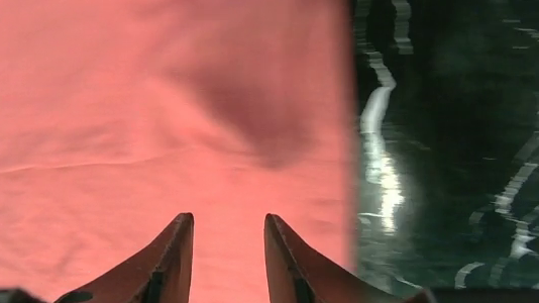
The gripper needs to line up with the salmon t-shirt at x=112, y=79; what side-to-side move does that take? 6.4 centimetres left
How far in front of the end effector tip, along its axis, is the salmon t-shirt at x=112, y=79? 9.8 centimetres
